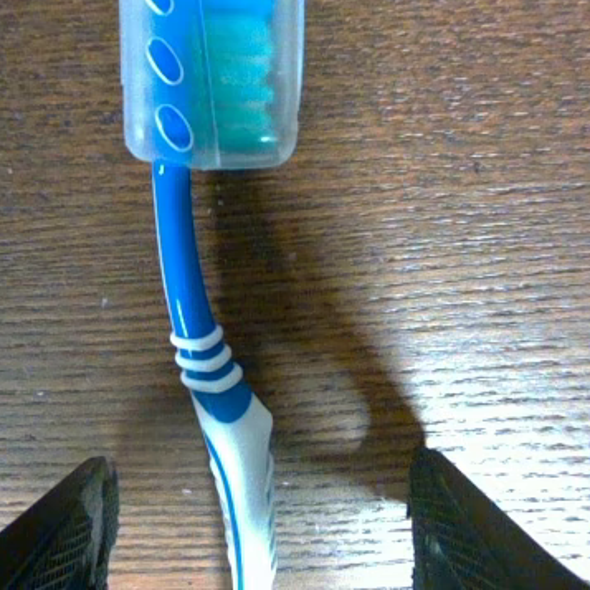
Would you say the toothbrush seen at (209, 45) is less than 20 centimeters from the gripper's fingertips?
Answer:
yep
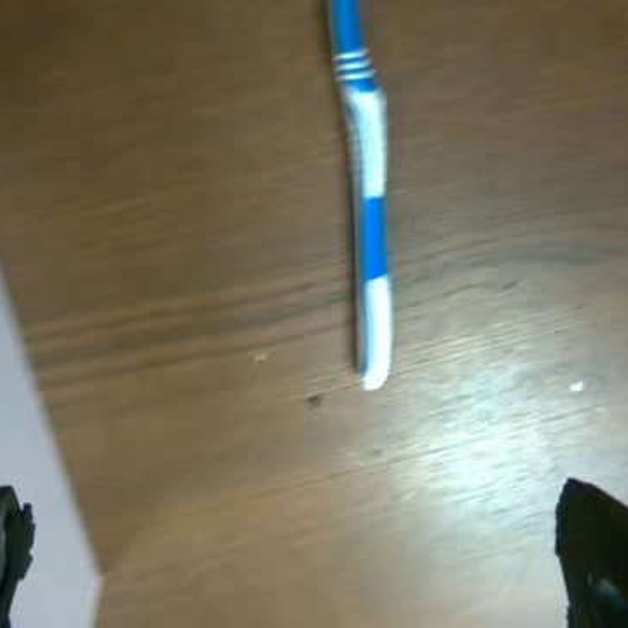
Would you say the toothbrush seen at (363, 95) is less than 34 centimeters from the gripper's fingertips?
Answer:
yep
